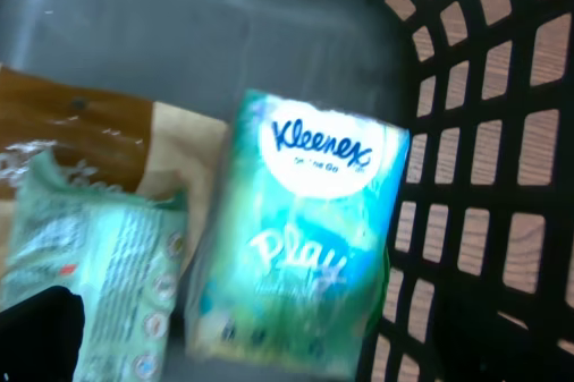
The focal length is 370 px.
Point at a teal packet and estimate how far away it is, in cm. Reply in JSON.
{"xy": [95, 245], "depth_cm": 15.3}
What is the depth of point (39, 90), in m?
0.16
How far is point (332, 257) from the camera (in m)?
0.10
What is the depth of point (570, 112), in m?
0.12
